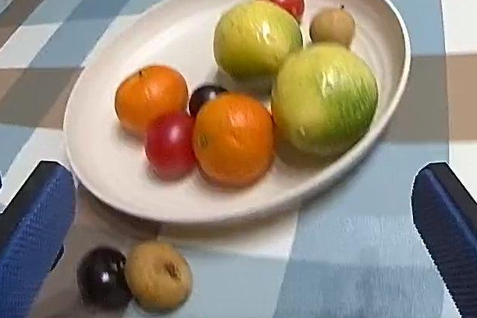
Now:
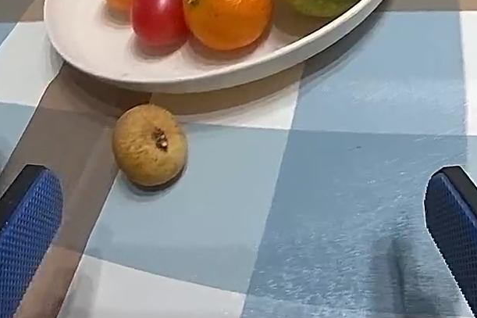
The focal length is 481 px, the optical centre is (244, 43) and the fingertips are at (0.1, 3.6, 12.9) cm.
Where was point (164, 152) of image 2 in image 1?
[174, 280]
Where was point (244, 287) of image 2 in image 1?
out of view
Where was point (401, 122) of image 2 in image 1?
[391, 255]
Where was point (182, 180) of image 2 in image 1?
[191, 302]
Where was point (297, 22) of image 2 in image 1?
[297, 156]
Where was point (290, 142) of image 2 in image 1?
[288, 271]
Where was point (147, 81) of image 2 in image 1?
[159, 217]
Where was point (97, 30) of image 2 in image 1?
[113, 150]
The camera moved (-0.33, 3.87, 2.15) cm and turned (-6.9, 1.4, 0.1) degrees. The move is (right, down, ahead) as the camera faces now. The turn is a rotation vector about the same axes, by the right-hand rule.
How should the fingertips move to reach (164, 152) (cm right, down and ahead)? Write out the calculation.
Match in image 1: (174, 280)
Lens distortion: too large to triangulate
Depth by eye ≈ 17.9 cm
Right of the camera ≈ -3.1 cm
Down from the camera ≈ 4.2 cm
From the fingertips = (right, down, depth) − fingertips = (-3.1, 4.2, 17.9) − (0.1, 3.6, 12.9) = (-3.2, 0.6, 5.0) cm
Between the fingers? no
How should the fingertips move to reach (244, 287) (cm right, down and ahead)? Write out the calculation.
Match in image 1: out of view, so can't triangulate
Depth by eye ≈ 15.1 cm
Right of the camera ≈ 0.0 cm
Down from the camera ≈ 8.4 cm
From the fingertips = (right, down, depth) − fingertips = (0.0, 8.4, 15.1) − (0.1, 3.6, 12.9) = (-0.1, 4.8, 2.2) cm
Between the fingers? no
